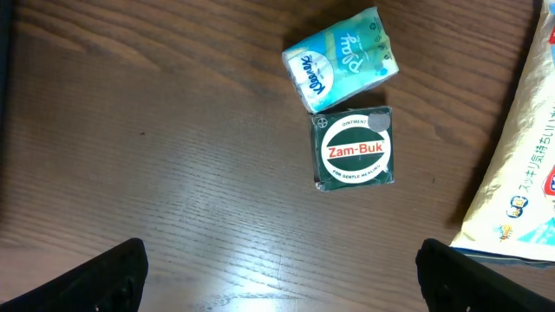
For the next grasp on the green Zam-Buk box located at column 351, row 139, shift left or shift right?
To center on the green Zam-Buk box, the arm must translate right.

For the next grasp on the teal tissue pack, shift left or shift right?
To center on the teal tissue pack, the arm must translate right.

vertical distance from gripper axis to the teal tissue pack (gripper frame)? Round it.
In the gripper frame, the vertical correction needed to align with the teal tissue pack is 4 cm up.

